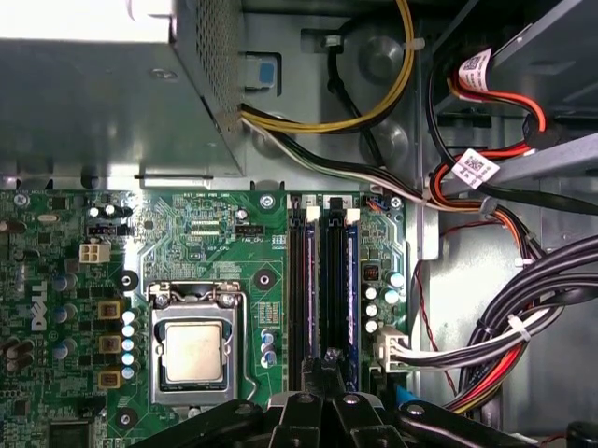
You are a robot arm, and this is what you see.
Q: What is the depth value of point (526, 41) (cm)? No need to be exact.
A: About 14 cm
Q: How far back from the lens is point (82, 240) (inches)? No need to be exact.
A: About 8 in
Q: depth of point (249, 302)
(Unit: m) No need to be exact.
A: About 0.21 m
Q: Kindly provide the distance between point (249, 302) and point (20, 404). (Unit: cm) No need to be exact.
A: About 13 cm
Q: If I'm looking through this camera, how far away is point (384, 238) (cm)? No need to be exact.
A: About 21 cm
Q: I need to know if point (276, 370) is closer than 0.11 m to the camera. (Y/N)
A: N
